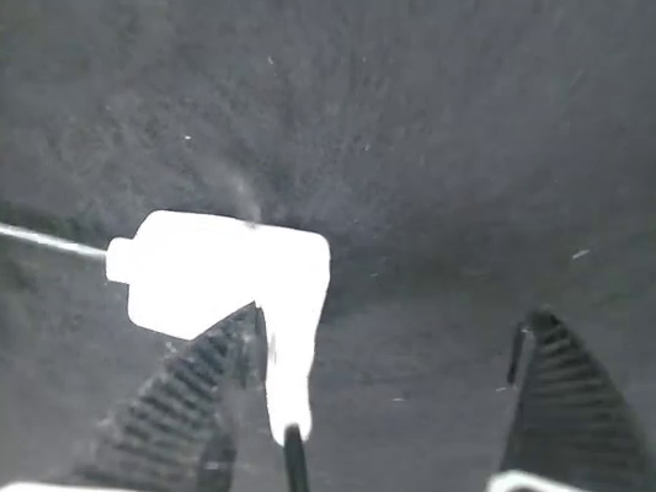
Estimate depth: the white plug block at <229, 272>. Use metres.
about 0.141 metres

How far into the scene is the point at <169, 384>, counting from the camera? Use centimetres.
about 10.0 centimetres

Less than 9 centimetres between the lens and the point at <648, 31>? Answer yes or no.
no

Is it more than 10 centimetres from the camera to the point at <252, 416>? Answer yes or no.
yes

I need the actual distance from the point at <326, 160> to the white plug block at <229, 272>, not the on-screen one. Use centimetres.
about 3.8 centimetres

